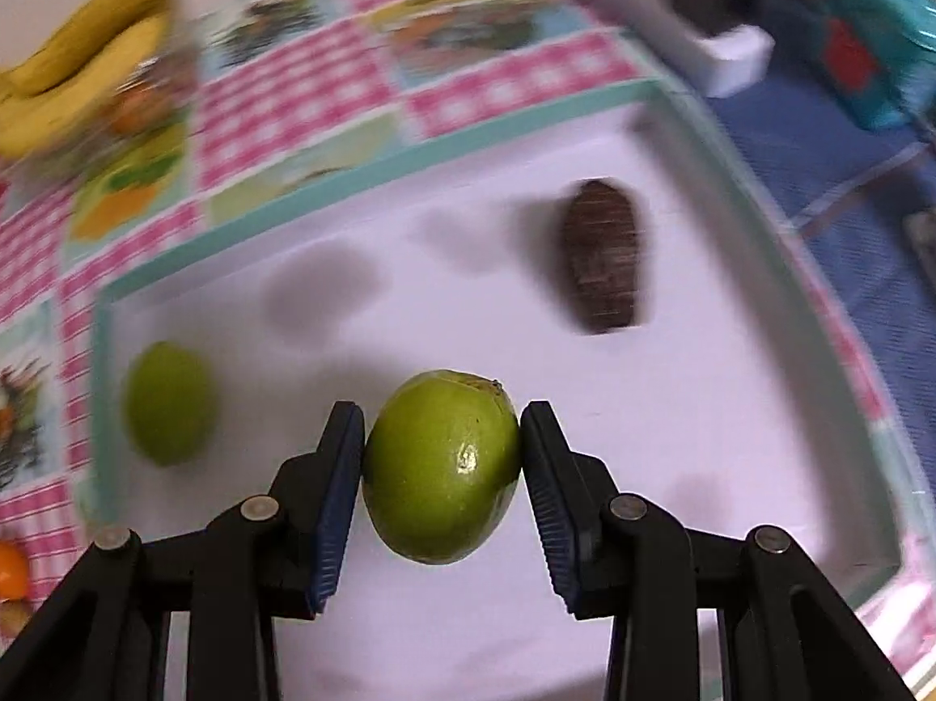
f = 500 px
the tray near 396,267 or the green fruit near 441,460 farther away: the tray
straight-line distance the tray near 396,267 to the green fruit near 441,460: 4.8 inches
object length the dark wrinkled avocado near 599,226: 2.2 inches
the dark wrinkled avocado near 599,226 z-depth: 6.6 inches
